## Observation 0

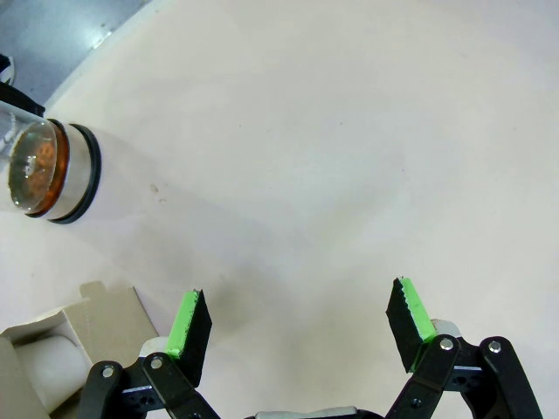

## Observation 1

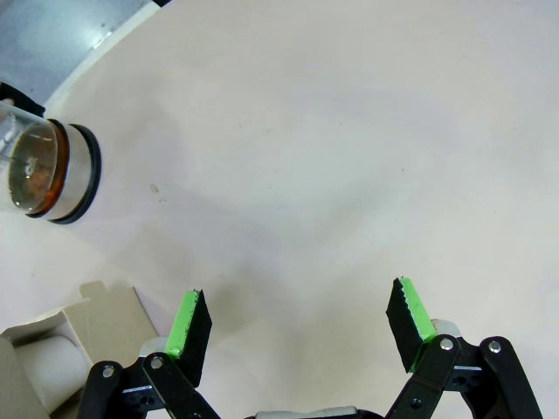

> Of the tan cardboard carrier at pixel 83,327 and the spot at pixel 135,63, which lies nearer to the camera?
tan cardboard carrier at pixel 83,327
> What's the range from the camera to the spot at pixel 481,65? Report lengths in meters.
0.22
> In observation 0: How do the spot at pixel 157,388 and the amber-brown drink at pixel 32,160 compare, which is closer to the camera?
spot at pixel 157,388
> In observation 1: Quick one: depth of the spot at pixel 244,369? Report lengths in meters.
0.24
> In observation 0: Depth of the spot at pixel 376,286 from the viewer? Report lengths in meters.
0.23
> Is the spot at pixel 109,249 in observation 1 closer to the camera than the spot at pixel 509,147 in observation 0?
no
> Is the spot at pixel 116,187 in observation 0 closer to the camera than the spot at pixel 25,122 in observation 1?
no
